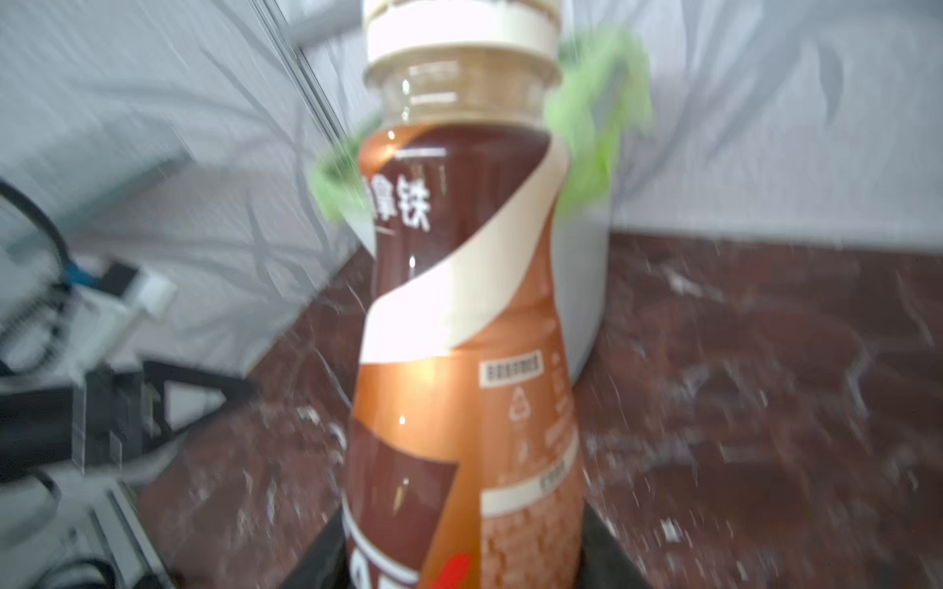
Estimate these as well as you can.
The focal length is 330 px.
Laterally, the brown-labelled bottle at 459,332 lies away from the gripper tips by 0.1 cm to the right.
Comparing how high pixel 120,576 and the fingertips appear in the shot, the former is lower.
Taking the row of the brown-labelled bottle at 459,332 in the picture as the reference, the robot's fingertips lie below it.
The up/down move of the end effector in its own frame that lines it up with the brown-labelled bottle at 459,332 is 5.7 cm up.
